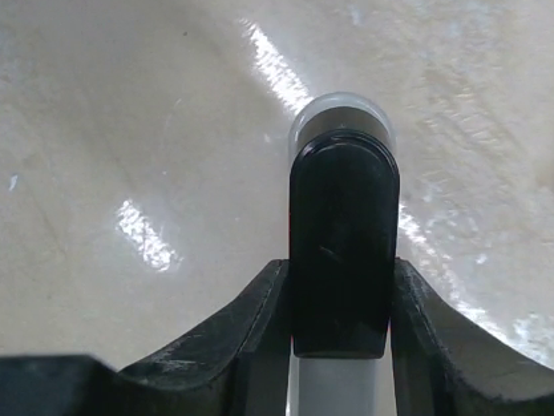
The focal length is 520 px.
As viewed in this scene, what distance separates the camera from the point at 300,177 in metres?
0.124

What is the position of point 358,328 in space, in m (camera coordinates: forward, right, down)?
(0.131, 0.021, 0.031)

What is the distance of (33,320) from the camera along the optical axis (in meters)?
0.265

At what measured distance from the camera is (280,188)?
0.256 metres

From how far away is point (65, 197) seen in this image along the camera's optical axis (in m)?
0.266

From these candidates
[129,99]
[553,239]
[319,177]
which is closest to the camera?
[319,177]

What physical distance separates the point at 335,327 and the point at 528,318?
15.5cm

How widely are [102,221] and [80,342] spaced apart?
0.192 feet

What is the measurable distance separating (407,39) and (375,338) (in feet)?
0.663

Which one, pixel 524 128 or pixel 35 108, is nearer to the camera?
pixel 524 128

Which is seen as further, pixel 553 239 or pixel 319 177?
pixel 553 239

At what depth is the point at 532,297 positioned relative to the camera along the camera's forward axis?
0.241 metres

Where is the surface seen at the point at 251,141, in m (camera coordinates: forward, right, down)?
(0.258, -0.012, -0.032)

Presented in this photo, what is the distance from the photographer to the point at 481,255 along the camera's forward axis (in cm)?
24.4

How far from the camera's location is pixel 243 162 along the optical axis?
258 mm

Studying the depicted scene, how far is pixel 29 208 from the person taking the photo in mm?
267

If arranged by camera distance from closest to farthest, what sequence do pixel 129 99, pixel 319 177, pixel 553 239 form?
pixel 319 177
pixel 553 239
pixel 129 99

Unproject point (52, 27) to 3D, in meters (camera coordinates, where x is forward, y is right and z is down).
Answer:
(0.270, -0.109, -0.088)

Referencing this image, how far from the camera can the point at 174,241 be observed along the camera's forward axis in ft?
0.852

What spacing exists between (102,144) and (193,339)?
0.196 meters

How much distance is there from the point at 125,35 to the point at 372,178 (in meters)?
0.190

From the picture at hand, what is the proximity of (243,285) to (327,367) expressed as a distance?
12.4 cm
